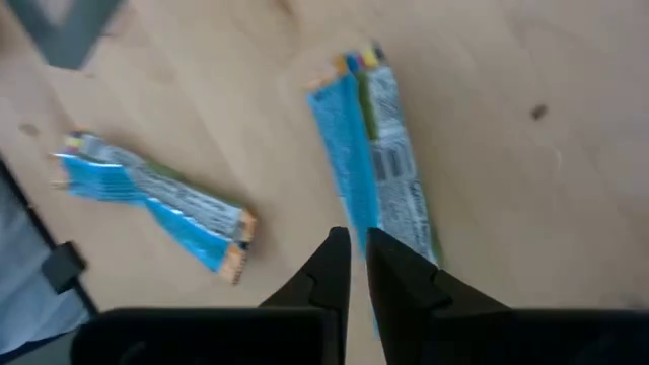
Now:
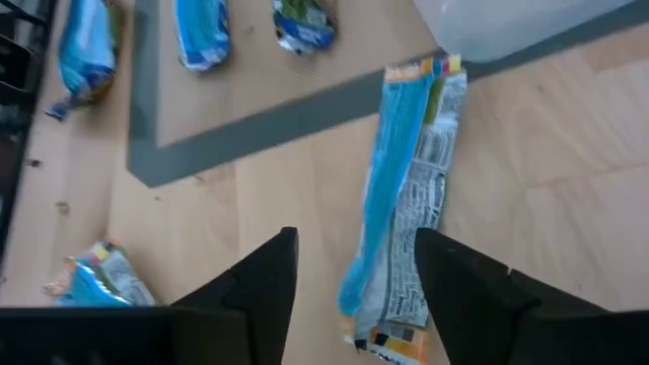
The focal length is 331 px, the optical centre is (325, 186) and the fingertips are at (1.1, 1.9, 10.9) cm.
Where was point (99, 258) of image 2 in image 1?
[75, 145]
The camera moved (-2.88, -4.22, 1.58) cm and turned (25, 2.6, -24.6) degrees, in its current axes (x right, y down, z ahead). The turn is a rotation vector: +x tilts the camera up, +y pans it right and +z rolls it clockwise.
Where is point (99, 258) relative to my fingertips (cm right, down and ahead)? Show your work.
Same point in image 1: (75, 145)
Lens distortion: small
Without the rotation = (75, 145) rotated by (-25, -2.6, 24.6) degrees = (68, 182)
Parallax in y = 182 - 258 = -76 px
Pixels from centre = 182 - 186 = -4 px
Depth = (focal length * move down - pixels from centre * move ahead) / parallax = (331 * (-4.22) - (-4) * 1.58) / (-76) = (-1396.82 - (-6.32)) / (-76) = -1390.5 / (-76) = 18.3 cm
Right of the camera ≈ -12.7 cm
Down from the camera ≈ 4.0 cm
From the fingertips = (right, down, depth) - fingertips = (-12.7, 4.0, 18.3) - (1.1, 1.9, 10.9) = (-13.8, 2.1, 7.4) cm
Between the fingers? no
